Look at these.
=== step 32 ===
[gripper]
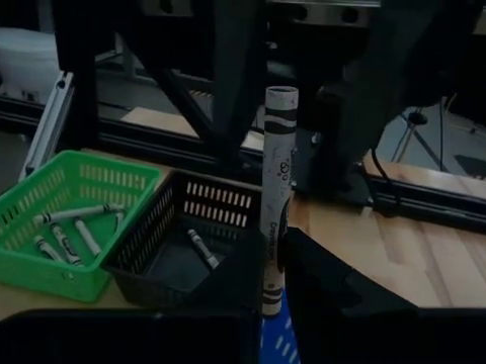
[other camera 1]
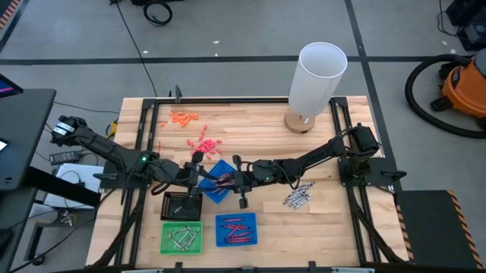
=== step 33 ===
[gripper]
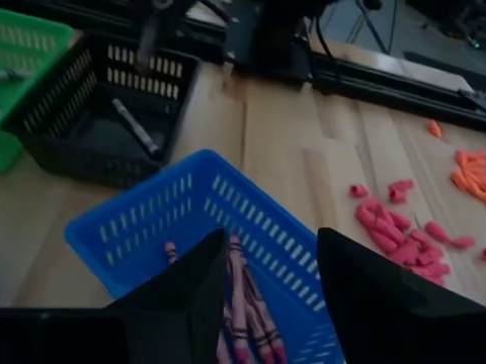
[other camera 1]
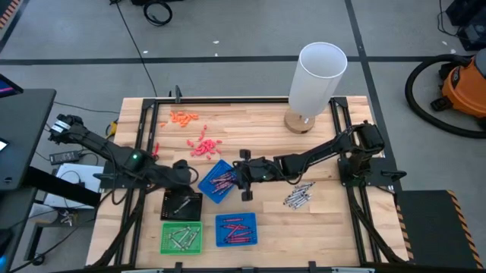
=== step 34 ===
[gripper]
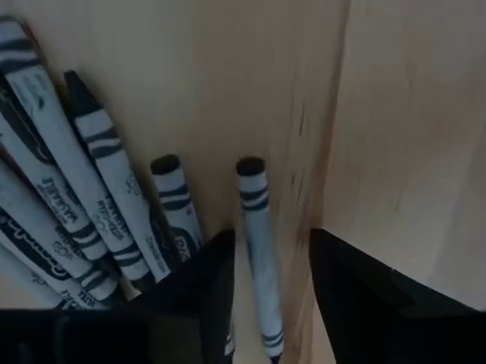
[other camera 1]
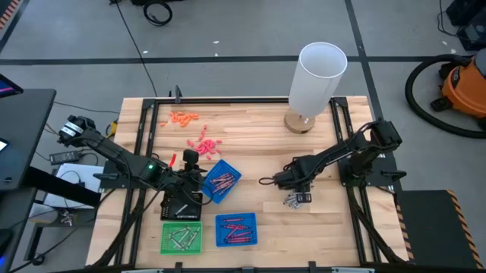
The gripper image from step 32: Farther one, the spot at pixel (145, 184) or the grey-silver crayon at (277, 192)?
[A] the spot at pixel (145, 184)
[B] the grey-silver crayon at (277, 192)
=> A
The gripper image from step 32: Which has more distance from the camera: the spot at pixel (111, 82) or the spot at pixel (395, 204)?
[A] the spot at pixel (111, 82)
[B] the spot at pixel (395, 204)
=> A
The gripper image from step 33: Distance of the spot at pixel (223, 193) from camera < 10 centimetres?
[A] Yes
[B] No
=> B
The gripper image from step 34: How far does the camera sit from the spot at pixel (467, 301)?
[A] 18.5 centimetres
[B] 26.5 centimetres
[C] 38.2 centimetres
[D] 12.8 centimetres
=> D
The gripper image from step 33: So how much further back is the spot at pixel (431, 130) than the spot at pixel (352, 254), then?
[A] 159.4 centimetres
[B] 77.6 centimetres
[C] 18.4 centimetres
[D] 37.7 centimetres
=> D
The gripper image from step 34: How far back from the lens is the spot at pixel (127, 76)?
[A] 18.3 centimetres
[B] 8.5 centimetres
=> B
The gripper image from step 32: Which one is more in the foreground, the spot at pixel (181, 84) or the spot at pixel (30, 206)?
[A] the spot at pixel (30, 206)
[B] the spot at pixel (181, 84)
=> A
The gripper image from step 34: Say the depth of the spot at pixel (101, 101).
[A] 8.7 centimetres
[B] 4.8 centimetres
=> A
